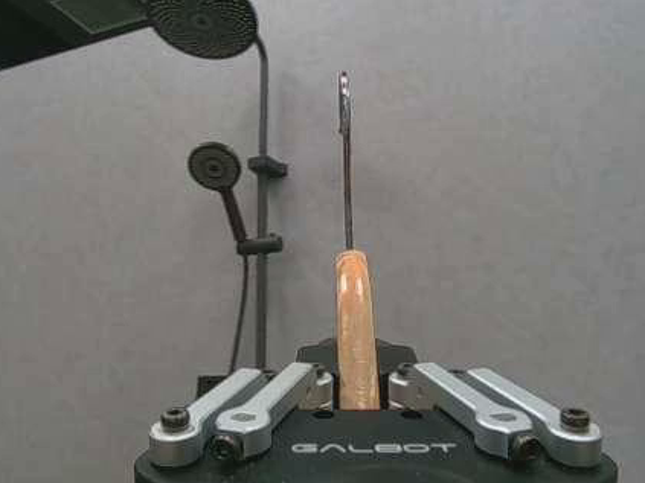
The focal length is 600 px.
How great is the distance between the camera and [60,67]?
73.03 inches

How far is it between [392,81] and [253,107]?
372mm

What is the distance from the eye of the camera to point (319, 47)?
1.498 m

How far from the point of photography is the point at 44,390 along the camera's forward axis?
5.290 ft

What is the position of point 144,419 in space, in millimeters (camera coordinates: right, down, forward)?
(-434, 434, 1471)

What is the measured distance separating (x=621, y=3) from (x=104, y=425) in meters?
1.544

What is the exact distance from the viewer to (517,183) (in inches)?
48.76

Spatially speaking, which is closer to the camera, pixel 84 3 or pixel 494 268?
pixel 494 268

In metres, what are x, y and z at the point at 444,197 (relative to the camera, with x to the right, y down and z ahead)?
(0.264, -0.096, 1.293)

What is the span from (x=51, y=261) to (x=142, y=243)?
322 millimetres

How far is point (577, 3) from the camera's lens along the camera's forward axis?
49.79 inches

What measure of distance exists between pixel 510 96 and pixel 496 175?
180 millimetres

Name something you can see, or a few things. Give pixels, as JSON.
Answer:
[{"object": "metal hook", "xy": [346, 154]}]

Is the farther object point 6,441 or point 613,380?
point 6,441

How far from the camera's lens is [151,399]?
1473 mm

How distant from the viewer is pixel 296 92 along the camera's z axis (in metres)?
1.498

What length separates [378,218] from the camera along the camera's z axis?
1341 mm

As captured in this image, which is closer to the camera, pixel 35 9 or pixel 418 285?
pixel 418 285
